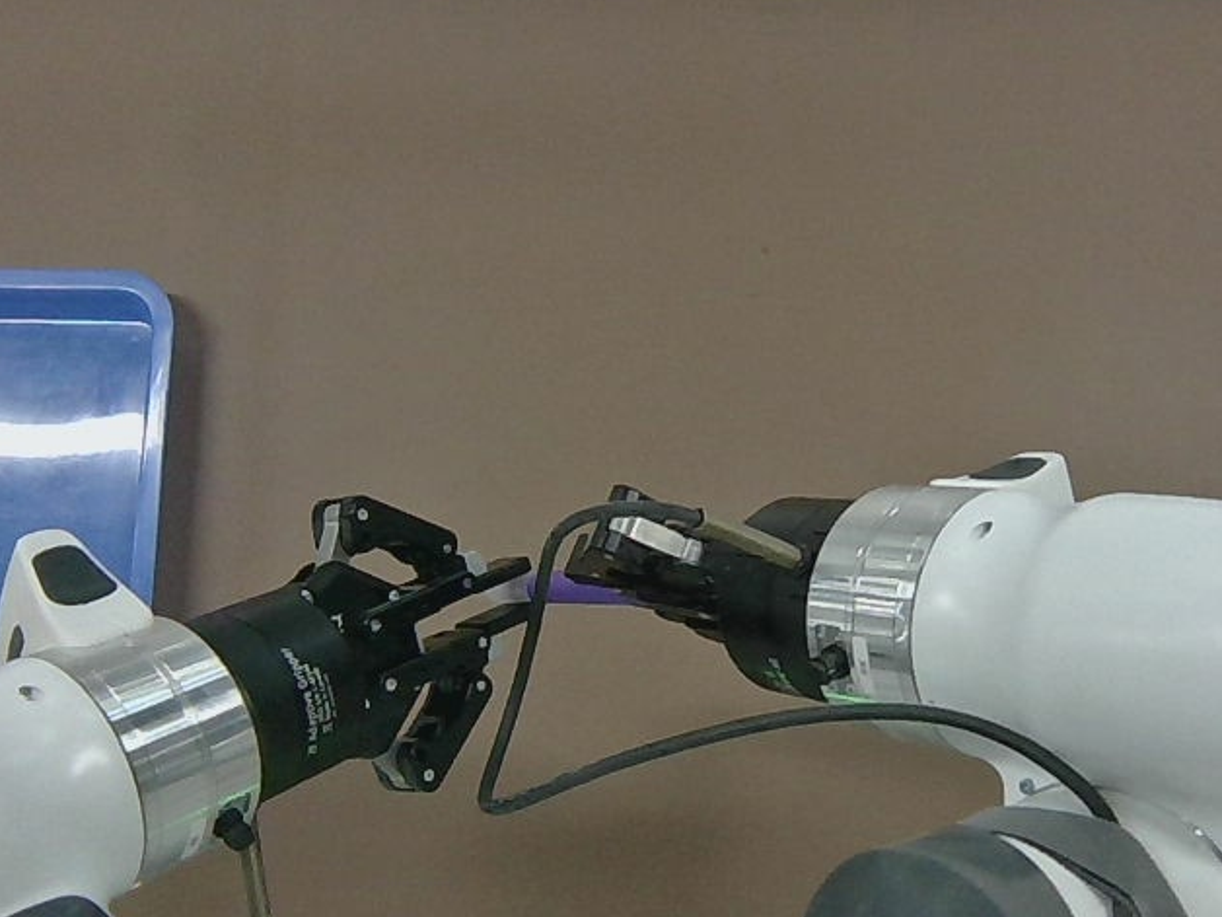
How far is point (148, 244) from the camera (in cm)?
89.4
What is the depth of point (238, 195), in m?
0.901
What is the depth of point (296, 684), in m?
0.499
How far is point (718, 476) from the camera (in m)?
0.885
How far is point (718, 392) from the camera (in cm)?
89.3
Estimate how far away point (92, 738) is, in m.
0.432
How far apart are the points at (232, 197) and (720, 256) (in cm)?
33.2
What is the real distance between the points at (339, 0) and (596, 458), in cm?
36.9
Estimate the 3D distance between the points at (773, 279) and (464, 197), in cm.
21.8
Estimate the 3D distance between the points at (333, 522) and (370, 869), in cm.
37.0
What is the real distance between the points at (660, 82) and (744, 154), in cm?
7.8
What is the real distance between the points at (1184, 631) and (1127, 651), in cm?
1.6
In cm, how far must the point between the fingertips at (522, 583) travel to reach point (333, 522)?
11.1
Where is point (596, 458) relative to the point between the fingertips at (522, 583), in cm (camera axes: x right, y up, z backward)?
0.6, 6.7, -24.0
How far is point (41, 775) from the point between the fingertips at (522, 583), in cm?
25.7
